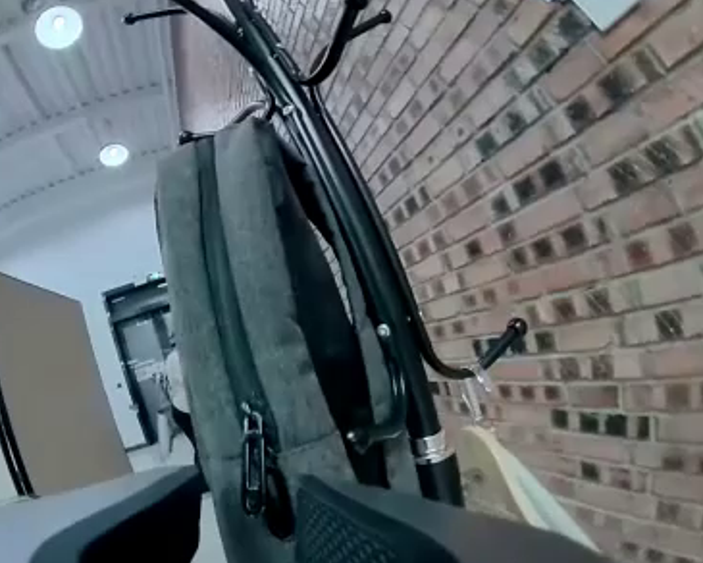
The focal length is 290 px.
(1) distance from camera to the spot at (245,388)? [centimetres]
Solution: 10.6 centimetres
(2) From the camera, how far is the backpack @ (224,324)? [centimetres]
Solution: 11.3 centimetres
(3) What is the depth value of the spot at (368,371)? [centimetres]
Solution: 21.2 centimetres
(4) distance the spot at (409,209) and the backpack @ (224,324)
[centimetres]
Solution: 78.0 centimetres
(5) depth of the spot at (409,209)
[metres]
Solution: 0.832 metres
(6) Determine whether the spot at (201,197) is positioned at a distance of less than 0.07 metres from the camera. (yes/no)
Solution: No
